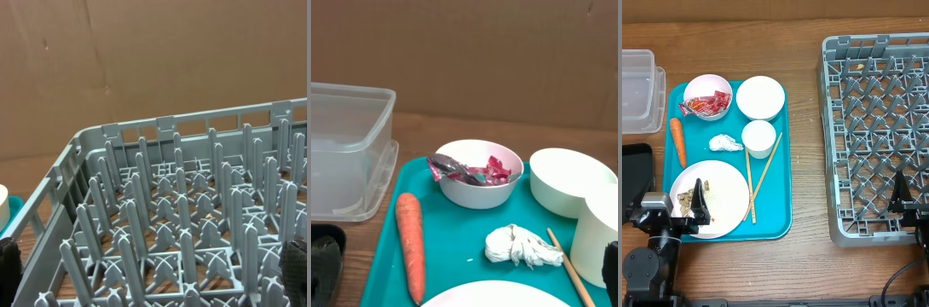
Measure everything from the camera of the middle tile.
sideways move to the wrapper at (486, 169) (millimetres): right: 16
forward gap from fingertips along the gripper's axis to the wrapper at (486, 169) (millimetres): 232
